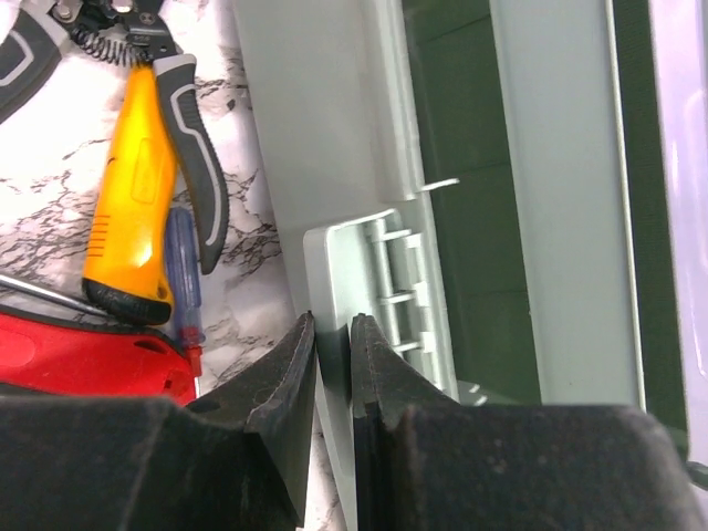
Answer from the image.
farther from camera (point 54,496 vs point 165,214) = point 165,214
point 194,202 range from camera = 196 millimeters
point 99,186 distance from lens = 201 millimeters
point 605,371 observed depth = 183 millimeters
point 612,241 observed depth = 170 millimeters
